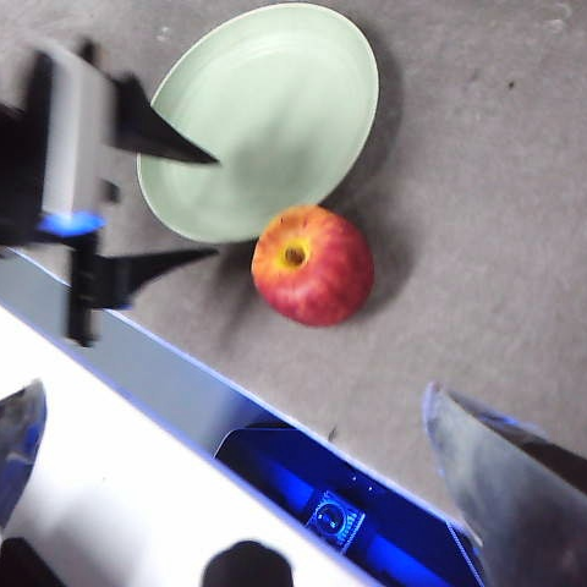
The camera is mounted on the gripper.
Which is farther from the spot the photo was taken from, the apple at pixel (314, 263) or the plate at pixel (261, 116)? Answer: The plate
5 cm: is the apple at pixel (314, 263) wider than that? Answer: Yes
